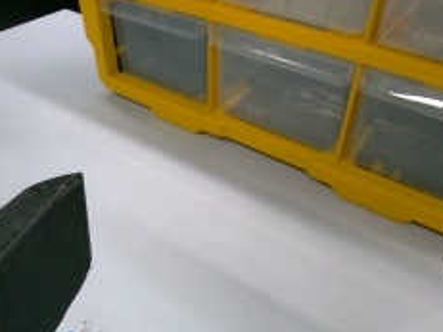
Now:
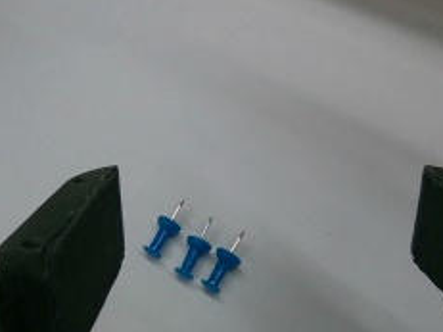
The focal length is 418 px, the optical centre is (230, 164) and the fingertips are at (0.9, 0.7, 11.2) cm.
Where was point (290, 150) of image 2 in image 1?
[161, 284]
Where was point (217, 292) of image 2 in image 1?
out of view
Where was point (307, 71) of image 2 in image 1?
[183, 228]
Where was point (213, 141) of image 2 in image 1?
[112, 278]
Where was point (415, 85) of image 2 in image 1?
[252, 238]
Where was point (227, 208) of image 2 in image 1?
[113, 324]
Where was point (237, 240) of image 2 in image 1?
out of view
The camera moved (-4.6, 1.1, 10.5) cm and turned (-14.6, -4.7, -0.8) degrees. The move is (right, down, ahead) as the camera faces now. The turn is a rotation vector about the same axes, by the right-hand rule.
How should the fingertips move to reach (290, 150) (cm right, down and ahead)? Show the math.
Match in image 1: (161, 284)
Lens distortion: small
With the camera's turn undone = (161, 284) rotated by (14.6, 4.7, 0.8) degrees = (197, 173)
Shift in x = 197 - 290 = -93 px
Pixels from centre = 197 - 230 = -33 px
Depth = (focal length * move right - pixels from centre * move ahead) / shift = (418 * (-4.6) - (-33) * 10.5) / (-93) = (-1922.8 - (-346.5)) / (-93) = -1576.3 / (-93) = 16.9 cm
Right of the camera = (x - centre x) * depth / focal length = (290 - 230) * 16.9 / 418 = 2.4 cm
Down from the camera = (y - centre y) * depth / focal length = (150 - 164) * 16.9 / 418 = -0.6 cm
From the fingertips = (right, down, depth) - fingertips = (2.4, -0.6, 16.9) - (0.9, 0.7, 11.2) = (1.5, -1.3, 5.7) cm
Is that point where the fingertips would close? no
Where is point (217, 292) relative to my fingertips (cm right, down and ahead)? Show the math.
Match in image 1: out of view, so can't triangulate
Depth ~ 13.4 cm
Right of the camera = (x - centre x) * depth / focal length = (217 - 230) * 13.4 / 418 = -0.4 cm
Down from the camera = (y - centre y) * depth / focal length = (292 - 164) * 13.4 / 418 = 4.1 cm
From the fingertips = (right, down, depth) - fingertips = (-0.4, 4.1, 13.4) - (0.9, 0.7, 11.2) = (-1.3, 3.4, 2.2) cm
Is that point where the fingertips would close? no
